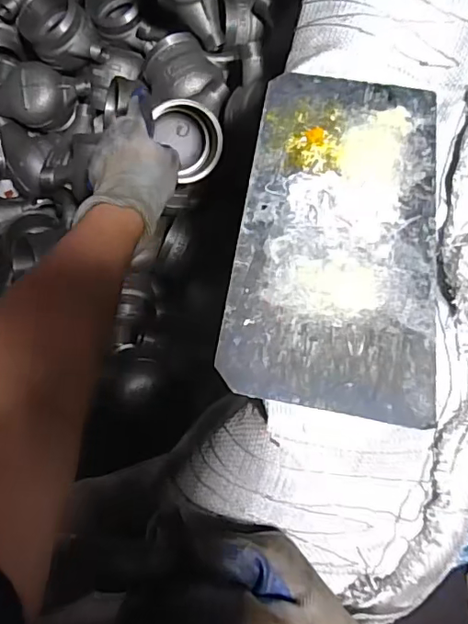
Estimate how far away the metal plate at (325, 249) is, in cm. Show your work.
Edge pixels: (325, 77), (325, 411)
Real size ≈ 21.0 cm
Apparent size = 411 - 77 = 334 px
Focal length ≈ 510 px
Depth = focal length * real size / apparent size = 510 * 21.0 / 334 = 32.1 cm
